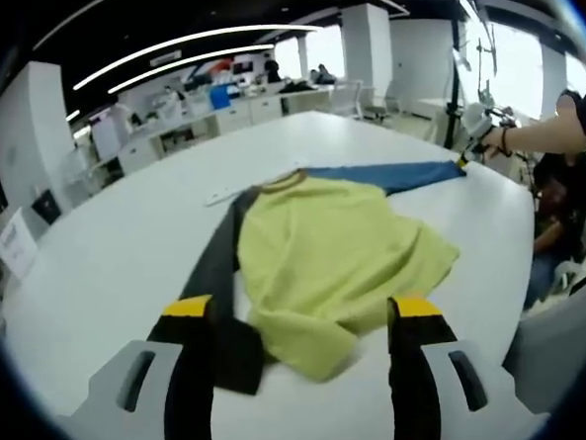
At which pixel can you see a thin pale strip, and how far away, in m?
(223, 194), 0.462 m

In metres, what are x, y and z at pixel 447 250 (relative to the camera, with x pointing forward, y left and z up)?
(0.256, -0.234, -0.049)

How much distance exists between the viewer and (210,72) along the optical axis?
4590 millimetres

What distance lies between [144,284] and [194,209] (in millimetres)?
208

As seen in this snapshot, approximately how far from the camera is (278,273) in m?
0.240

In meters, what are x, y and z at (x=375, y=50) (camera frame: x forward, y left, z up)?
(2.855, -1.566, 3.264)

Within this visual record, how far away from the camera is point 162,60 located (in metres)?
3.687

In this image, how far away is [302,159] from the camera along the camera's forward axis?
560 mm

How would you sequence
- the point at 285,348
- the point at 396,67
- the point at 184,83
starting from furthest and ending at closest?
the point at 184,83 > the point at 396,67 > the point at 285,348

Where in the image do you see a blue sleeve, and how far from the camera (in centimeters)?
[396,176], 43.5 centimeters

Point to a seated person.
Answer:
(559,206)

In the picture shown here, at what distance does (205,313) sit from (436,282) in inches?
10.64

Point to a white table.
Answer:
(105, 265)

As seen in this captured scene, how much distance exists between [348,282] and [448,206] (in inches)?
10.75

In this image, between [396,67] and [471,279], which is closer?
[471,279]

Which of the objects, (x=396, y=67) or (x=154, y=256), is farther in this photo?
(x=396, y=67)

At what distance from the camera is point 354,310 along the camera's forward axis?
0.671 ft

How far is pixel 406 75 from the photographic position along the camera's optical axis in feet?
11.027

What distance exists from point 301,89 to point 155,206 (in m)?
2.568

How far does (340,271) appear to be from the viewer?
0.871 feet

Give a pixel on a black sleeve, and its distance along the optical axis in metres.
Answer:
(218,265), 0.289 metres

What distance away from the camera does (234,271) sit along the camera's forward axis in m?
0.291
